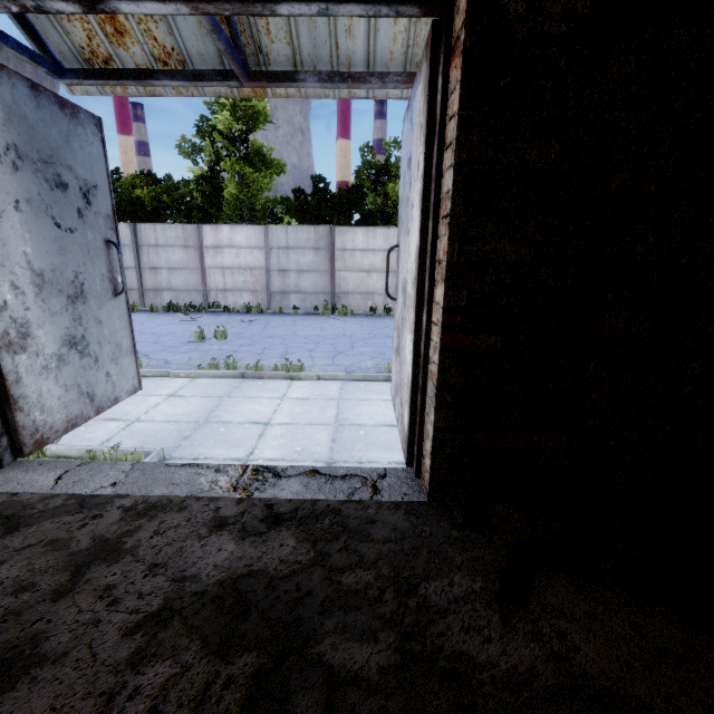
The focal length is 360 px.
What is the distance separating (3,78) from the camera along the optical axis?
77.0 inches

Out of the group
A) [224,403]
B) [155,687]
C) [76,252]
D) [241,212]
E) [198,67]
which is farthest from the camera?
[241,212]

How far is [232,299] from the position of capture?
16234 millimetres

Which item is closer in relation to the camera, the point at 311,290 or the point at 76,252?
the point at 76,252

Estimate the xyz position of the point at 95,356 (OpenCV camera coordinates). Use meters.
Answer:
(-1.96, 0.00, 2.67)

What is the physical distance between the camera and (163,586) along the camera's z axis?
1.32 metres

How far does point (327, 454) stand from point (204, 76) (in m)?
3.91

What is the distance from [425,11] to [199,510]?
242 centimetres

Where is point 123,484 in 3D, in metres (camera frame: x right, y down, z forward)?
(-1.24, 0.68, 1.90)

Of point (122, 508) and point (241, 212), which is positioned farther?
point (241, 212)

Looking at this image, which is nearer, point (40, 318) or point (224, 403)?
point (40, 318)

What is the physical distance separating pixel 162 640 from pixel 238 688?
31 cm

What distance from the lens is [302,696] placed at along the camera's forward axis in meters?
0.99

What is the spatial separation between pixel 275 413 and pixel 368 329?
7.37m

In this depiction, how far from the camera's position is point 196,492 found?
72.6 inches

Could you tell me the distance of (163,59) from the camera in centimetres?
277

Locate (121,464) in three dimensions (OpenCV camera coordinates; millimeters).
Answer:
(-1374, 627, 2078)

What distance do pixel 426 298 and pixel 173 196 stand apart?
19106mm

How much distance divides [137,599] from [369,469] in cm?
119

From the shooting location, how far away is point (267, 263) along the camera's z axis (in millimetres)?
15805

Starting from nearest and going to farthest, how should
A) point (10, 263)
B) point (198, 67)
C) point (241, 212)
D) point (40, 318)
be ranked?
point (10, 263) → point (40, 318) → point (198, 67) → point (241, 212)

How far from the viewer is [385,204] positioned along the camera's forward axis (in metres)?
22.0

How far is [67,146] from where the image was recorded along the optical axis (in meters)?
2.38
